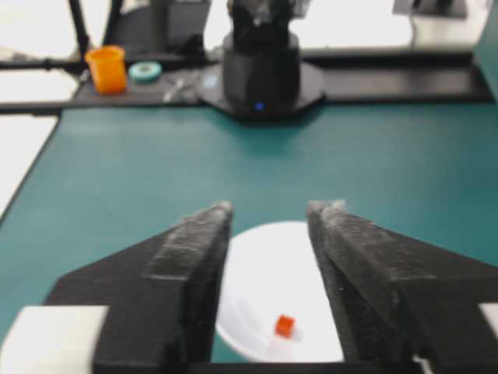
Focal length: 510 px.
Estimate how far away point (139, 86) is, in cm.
87.5
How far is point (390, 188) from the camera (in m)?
0.629
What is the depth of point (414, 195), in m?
0.618
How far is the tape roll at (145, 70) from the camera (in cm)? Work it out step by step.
Actual size ≈ 5.8 cm
Opposite edges: (128, 73), (161, 71)
Size in pixels = √((161 - 128)² + (73 - 71)²) = 33 px
Distance from the camera = focal length · actual size / size in pixels = 510 · 5.8 / 33 = 89.6 cm
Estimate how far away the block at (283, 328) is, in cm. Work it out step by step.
Actual size ≈ 1.9 cm
Opposite edges: (281, 337), (287, 315)
Size in pixels = √((287 - 281)² + (337 - 315)²) = 23 px
Distance from the camera = focal length · actual size / size in pixels = 510 · 1.9 / 23 = 42.1 cm
